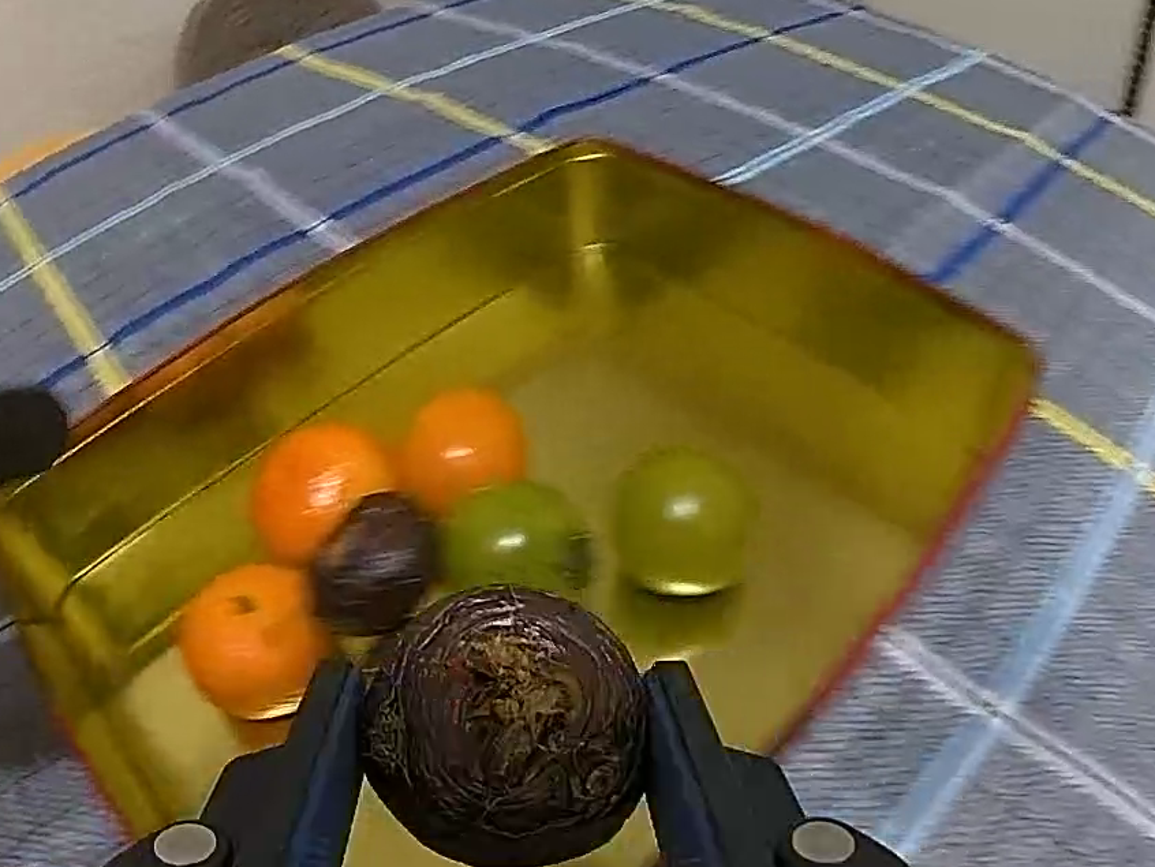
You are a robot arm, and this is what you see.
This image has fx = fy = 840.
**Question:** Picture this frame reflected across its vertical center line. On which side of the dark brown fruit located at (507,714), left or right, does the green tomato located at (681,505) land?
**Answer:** left

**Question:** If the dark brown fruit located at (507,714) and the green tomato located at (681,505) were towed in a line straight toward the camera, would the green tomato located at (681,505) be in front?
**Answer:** no

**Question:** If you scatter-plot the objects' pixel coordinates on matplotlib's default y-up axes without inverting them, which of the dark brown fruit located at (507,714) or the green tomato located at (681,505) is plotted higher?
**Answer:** the dark brown fruit

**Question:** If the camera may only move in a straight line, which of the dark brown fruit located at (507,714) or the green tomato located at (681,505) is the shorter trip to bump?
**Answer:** the dark brown fruit

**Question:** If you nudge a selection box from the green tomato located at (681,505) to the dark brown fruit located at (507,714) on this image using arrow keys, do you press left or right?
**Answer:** left

